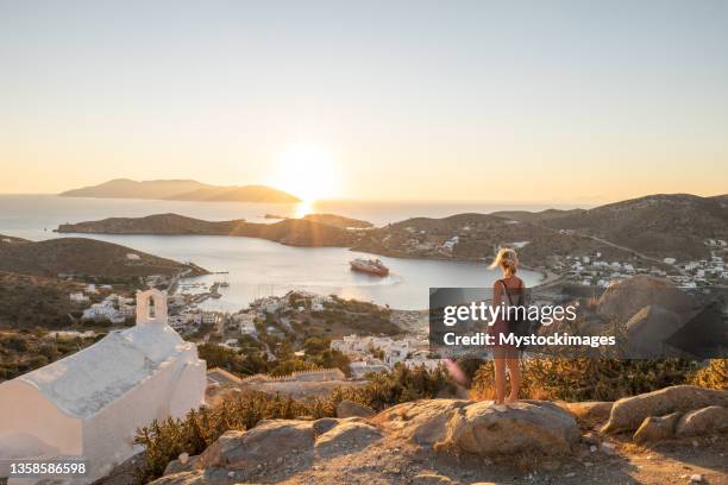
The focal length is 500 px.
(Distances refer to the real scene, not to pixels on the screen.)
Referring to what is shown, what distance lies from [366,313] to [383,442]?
3837cm

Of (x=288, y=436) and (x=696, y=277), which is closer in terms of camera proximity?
(x=288, y=436)

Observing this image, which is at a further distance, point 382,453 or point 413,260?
point 413,260

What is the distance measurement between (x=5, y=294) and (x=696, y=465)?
34.9 metres

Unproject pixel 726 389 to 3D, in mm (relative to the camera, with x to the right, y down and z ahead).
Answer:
(3504, 1421, 4820)

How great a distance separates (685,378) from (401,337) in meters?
29.3

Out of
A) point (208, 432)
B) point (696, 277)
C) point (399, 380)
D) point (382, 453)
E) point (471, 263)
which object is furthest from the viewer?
point (471, 263)

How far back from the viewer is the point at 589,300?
7285mm

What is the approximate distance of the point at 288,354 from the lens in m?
24.4

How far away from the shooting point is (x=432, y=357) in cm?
2302

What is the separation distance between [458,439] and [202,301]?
4647cm

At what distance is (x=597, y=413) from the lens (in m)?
4.38

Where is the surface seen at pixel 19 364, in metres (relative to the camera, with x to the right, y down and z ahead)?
(-10.46, 3.70, 15.13)

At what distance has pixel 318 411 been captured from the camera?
5.99m

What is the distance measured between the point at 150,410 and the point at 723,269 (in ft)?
185

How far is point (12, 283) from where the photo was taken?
31.8m

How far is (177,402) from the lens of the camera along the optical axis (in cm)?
858

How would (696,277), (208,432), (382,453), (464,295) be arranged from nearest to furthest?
(382,453) → (208,432) → (464,295) → (696,277)

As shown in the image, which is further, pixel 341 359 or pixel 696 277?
pixel 696 277

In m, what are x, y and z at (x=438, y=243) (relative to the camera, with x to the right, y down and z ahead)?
(11.67, 0.09, 78.25)

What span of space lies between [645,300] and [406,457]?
180 inches

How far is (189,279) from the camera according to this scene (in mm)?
58188

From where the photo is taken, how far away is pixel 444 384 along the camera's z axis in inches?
293
